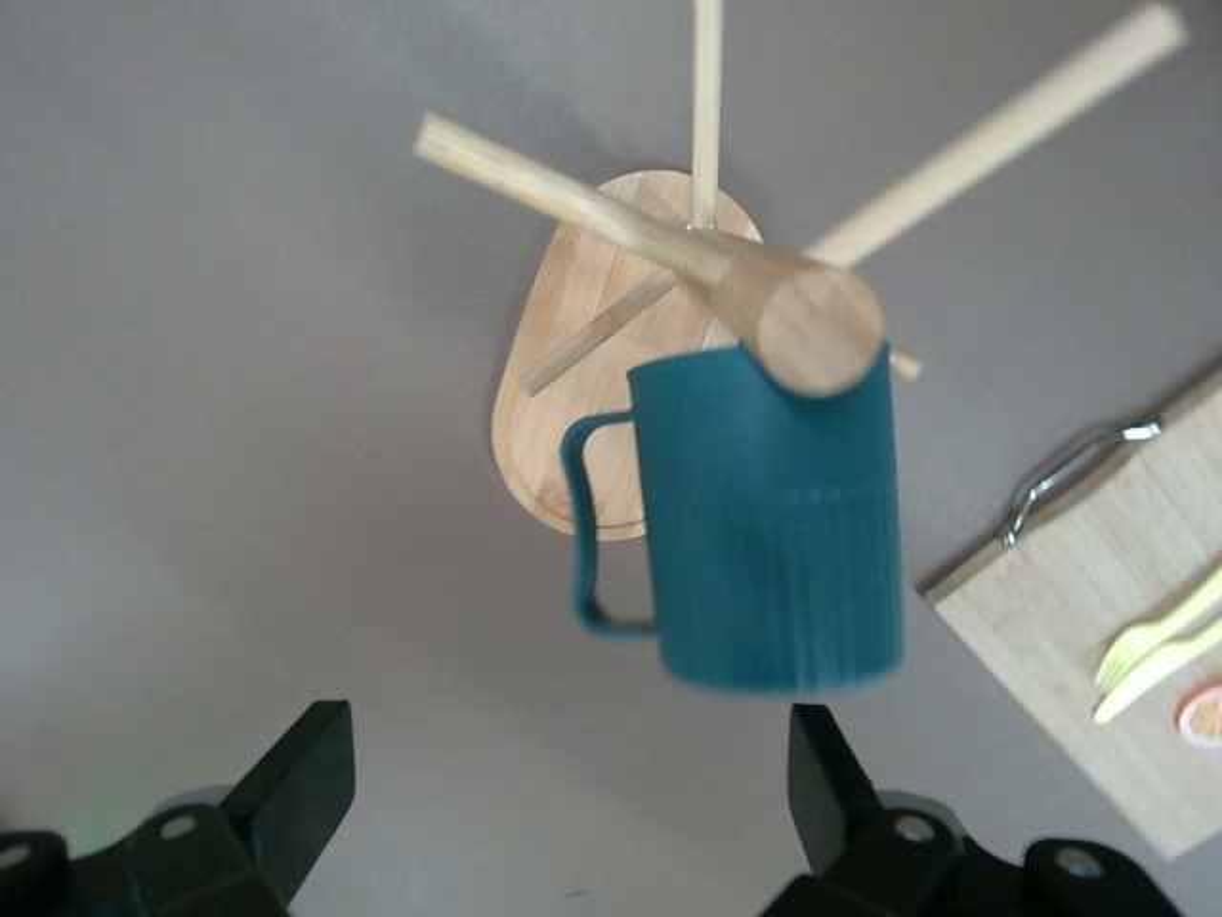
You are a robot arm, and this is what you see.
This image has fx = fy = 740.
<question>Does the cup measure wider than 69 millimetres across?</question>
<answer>yes</answer>
